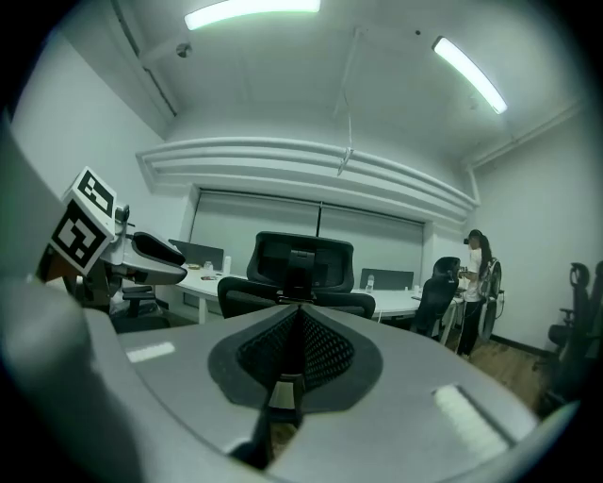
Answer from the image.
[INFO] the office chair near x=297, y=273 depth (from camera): 0.33 m
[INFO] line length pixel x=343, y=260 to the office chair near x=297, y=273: 0.18 m
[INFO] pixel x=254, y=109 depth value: 1.60 m
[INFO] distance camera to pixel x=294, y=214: 1.79 m
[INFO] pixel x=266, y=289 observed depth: 0.39 m
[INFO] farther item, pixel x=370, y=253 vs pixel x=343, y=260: Pixel x=370, y=253
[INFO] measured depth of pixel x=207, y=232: 1.69 m
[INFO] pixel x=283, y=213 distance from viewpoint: 1.78 m
